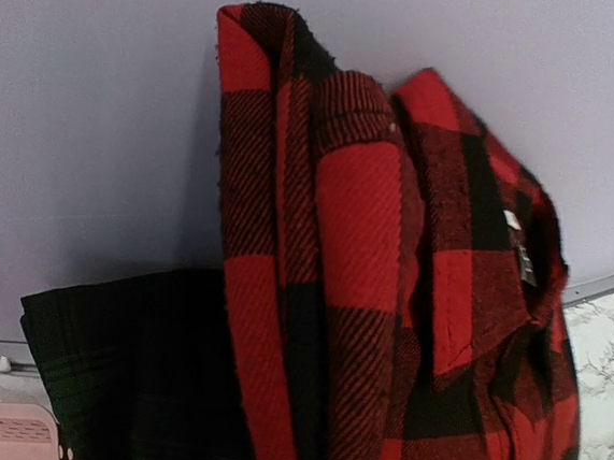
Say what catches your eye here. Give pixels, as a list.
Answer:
- checked shirt (374, 287)

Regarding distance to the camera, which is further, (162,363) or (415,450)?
(162,363)

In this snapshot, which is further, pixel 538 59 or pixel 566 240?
pixel 566 240

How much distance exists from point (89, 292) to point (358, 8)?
7.19 inches

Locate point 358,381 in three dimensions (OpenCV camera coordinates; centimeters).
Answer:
(0.9, 2.7, 6.0)

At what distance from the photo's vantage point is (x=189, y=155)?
15.1 centimetres

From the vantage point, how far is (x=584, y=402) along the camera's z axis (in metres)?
0.301

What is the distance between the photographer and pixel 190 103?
130mm

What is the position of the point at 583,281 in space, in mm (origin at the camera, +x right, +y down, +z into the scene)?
(387, 72, 404)

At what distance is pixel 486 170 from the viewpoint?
0.135 m

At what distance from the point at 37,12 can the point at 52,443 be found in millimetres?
226

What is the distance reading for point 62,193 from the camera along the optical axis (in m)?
0.149

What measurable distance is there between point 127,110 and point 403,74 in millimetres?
111

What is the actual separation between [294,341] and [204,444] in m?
0.127

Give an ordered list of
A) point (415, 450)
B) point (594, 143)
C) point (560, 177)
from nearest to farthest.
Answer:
point (415, 450) → point (594, 143) → point (560, 177)

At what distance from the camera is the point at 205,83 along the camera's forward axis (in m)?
0.125

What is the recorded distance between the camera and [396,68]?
13.3 cm

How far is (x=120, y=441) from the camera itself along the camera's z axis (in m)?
0.141
